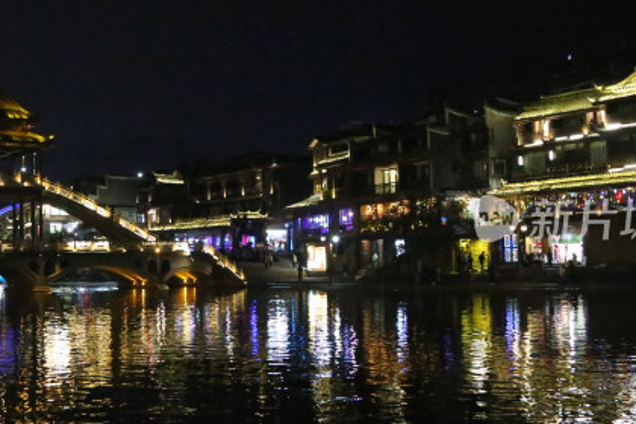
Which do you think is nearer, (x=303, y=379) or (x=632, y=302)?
(x=303, y=379)

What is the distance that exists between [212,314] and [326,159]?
42098mm

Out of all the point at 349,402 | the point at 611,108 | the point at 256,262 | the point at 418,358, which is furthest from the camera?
the point at 256,262

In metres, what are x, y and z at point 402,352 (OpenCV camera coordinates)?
(2.15, 3.66, 21.90)

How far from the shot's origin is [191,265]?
224 ft

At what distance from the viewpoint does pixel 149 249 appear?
218ft

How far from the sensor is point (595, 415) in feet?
43.4

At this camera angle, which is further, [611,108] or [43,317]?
[611,108]

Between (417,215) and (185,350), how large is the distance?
4709 centimetres

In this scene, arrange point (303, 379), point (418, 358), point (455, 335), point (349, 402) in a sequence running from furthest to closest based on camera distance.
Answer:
point (455, 335), point (418, 358), point (303, 379), point (349, 402)

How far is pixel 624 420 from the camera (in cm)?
1294

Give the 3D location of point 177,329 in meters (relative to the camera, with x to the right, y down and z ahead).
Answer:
(-5.12, 4.30, 29.65)

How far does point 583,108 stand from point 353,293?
2109cm

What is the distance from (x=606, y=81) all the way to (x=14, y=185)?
145 ft

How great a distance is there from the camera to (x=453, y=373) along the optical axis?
708 inches

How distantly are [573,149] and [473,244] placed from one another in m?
10.6

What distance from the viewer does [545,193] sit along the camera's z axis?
202 ft

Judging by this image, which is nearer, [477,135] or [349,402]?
[349,402]

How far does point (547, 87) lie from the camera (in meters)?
72.3

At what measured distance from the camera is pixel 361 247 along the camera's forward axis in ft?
245

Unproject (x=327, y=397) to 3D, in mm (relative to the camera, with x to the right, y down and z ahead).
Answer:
(160, 3362, 15021)

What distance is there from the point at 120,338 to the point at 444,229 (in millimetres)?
43122

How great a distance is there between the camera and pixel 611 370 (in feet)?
59.5
